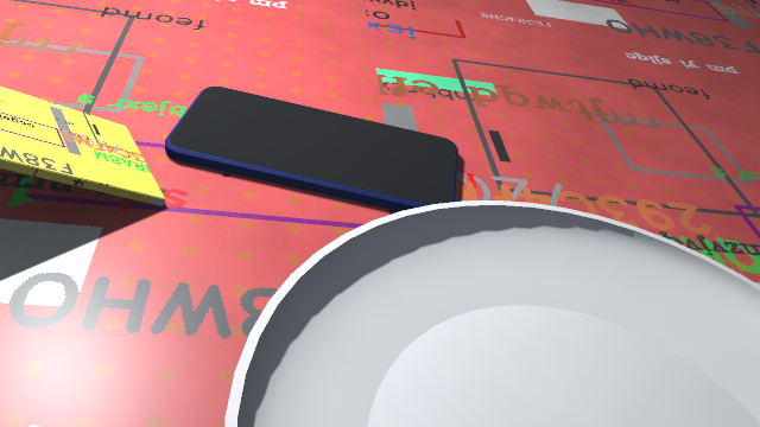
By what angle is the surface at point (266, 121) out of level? around 0 degrees
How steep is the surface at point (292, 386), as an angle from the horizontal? around 22 degrees
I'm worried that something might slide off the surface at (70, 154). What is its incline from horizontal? around 28 degrees
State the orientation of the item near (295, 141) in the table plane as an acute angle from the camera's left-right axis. around 7 degrees
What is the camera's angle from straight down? around 53 degrees
